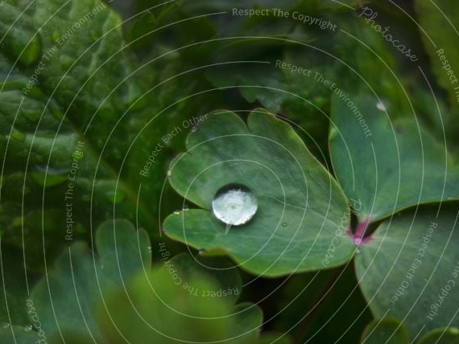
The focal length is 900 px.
Query: Measure the small water bead near (234, 205) to the green plant foliage near (275, 190), straight line. Give it in mm. No need to be exact.
Result: Around 5 millimetres.
Query: Depth of the green plant foliage near (275, 190) from the viewer? Give it in mm. No need to be exact.
Result: Around 111 millimetres.
Query: What's the z-distance of the small water bead near (234, 205) from the camera? Give it in mm. No need to be exact.
Result: Around 110 millimetres.
Query: Depth reading at point (193, 271)? Give it in mm. No need to be exact.
Result: Around 109 millimetres.
